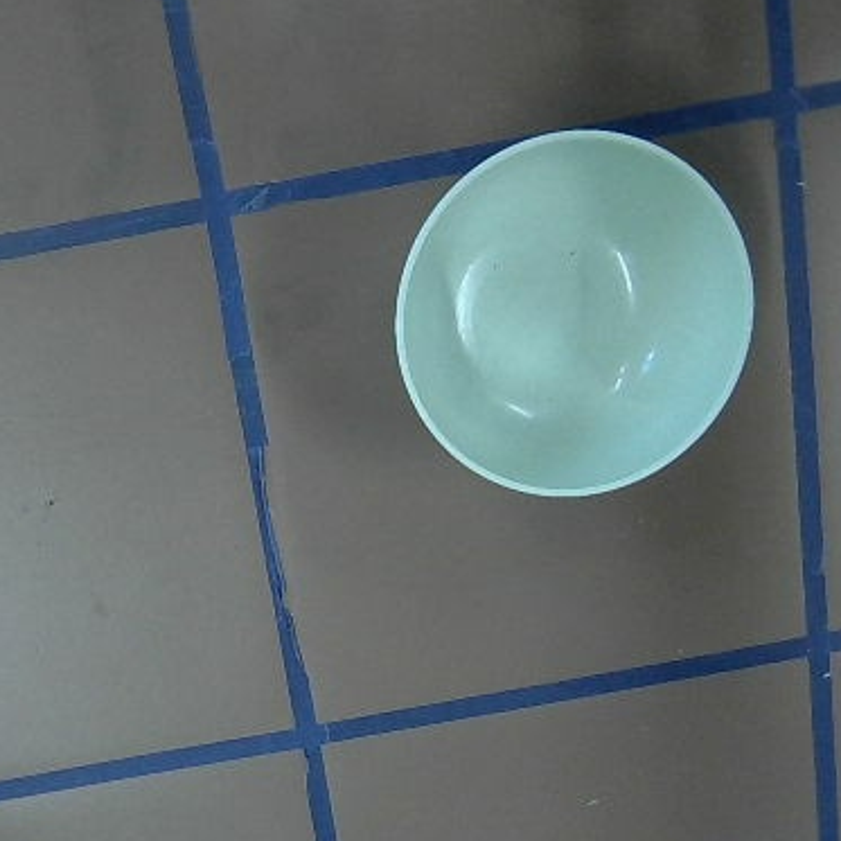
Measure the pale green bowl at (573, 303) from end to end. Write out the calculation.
Physical span ≈ 13.6 cm
Edges: (573, 131), (573, 494)
Apparent span = 494 - 131 = 363 px
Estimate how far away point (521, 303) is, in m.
0.443
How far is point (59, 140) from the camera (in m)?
0.427
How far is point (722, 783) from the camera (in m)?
0.500
